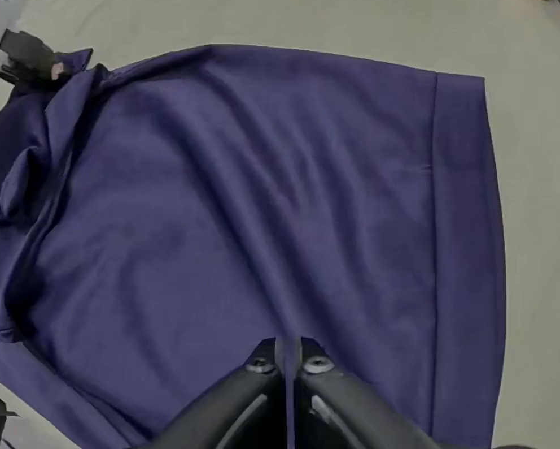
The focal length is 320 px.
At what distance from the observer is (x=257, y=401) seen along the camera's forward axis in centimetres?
7.7

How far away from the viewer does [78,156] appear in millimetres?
273

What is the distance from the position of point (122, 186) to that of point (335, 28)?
0.292m

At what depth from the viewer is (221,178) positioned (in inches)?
9.86

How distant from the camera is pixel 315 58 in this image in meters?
0.292

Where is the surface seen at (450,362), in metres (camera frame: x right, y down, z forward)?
(0.111, 0.093, 0.180)

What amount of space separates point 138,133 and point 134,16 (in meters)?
0.268

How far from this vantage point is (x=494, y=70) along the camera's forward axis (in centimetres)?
29.2

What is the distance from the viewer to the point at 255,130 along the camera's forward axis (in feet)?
0.875

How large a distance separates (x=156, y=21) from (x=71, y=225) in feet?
1.017

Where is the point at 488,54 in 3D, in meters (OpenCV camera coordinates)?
(0.258, -0.207, 0.304)

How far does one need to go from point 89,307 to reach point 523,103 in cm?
46.2

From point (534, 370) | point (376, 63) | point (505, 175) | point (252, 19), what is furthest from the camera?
point (252, 19)

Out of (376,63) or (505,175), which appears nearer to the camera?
(505,175)

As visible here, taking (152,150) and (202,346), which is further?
(152,150)

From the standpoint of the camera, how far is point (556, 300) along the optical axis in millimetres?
190

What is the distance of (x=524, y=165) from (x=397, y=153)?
132 millimetres

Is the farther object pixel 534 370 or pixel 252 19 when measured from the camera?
pixel 252 19

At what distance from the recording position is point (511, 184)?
0.234 metres

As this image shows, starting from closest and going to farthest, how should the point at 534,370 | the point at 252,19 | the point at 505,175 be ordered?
the point at 534,370 < the point at 505,175 < the point at 252,19

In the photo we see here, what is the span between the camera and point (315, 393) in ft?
0.253

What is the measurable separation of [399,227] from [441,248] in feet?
0.116

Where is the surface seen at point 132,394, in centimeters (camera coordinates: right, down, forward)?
(-10.0, 11.8, 18.7)
